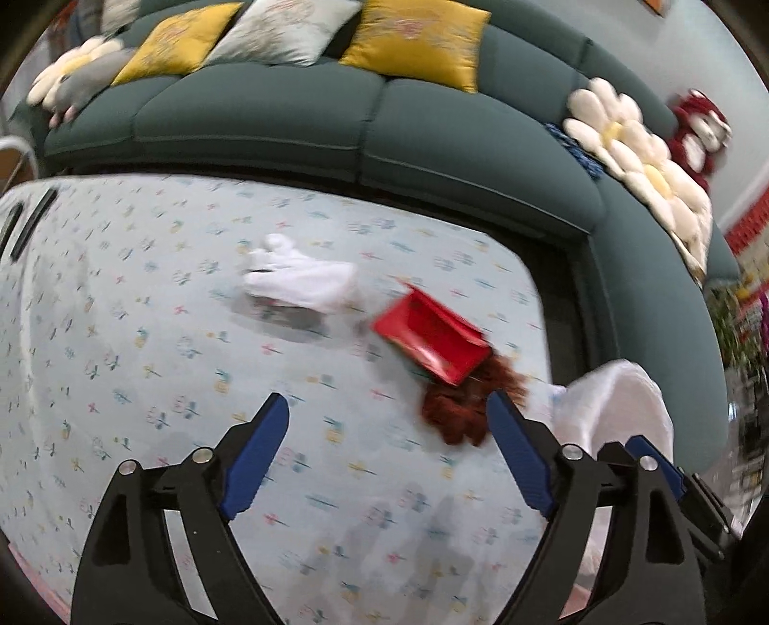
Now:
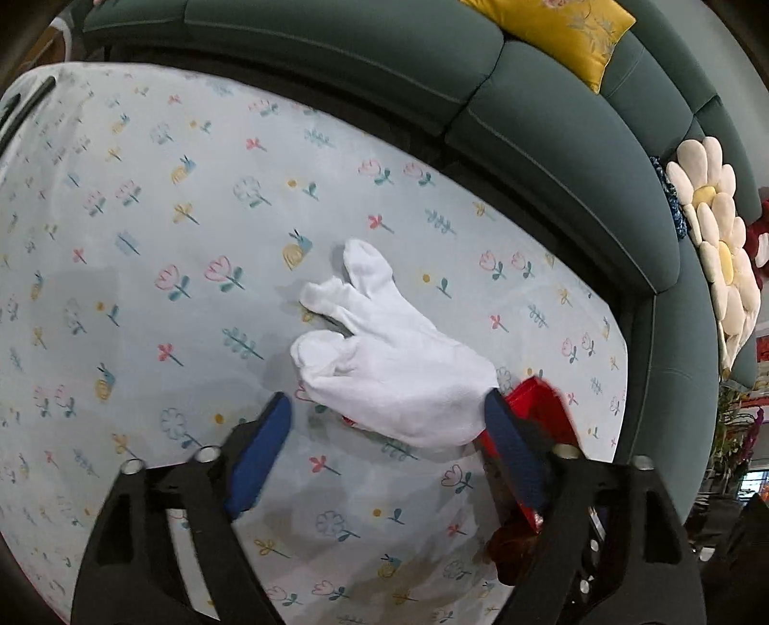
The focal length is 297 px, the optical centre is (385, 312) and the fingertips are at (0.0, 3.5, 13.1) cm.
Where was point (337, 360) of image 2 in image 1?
[264, 283]
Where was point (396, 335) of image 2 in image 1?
[296, 265]
